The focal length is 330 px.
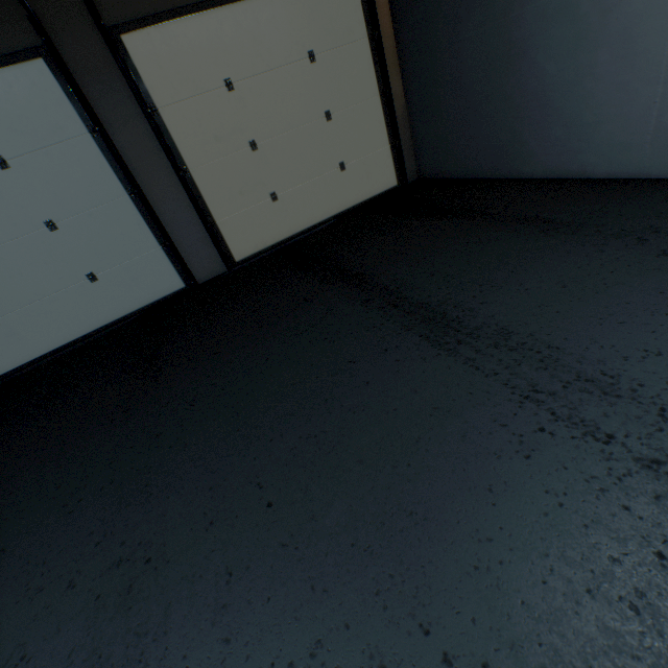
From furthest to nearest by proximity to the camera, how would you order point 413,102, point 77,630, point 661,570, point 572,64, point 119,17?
1. point 413,102
2. point 119,17
3. point 572,64
4. point 77,630
5. point 661,570

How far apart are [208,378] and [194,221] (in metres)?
2.08

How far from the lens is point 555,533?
897mm

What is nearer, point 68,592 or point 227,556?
point 227,556

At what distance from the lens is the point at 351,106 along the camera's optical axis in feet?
12.1

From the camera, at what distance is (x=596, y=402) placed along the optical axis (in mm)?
1157

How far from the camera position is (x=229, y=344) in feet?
7.67

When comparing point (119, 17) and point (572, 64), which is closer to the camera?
point (572, 64)

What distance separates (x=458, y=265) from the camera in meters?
2.22

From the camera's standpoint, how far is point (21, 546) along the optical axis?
1.45 meters

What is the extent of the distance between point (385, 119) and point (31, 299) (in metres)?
4.11

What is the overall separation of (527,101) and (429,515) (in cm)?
334

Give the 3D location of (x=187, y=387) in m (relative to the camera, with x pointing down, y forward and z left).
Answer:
(0.33, 2.06, 0.90)

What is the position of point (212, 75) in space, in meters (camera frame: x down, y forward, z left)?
(-2.35, 3.04, 1.11)

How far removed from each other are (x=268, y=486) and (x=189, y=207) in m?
3.04

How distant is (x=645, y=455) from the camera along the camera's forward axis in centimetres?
98

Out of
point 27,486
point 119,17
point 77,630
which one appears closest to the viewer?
point 77,630

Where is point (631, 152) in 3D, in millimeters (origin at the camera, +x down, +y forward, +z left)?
(-1288, 2375, -2119)

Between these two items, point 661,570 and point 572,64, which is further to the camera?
point 572,64

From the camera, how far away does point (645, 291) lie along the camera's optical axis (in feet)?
4.93

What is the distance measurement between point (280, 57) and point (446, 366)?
3437 mm

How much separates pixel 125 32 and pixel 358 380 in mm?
3374

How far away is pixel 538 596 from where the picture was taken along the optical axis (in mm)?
809
